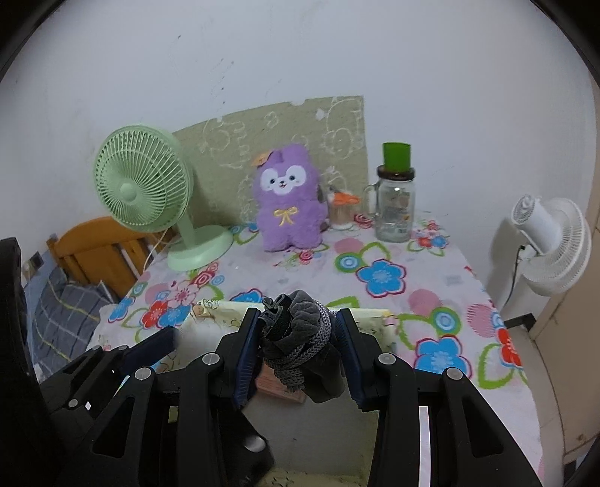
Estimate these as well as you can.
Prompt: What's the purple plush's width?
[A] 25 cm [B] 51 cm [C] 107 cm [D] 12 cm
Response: [D]

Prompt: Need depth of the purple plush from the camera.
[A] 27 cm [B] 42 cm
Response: [B]

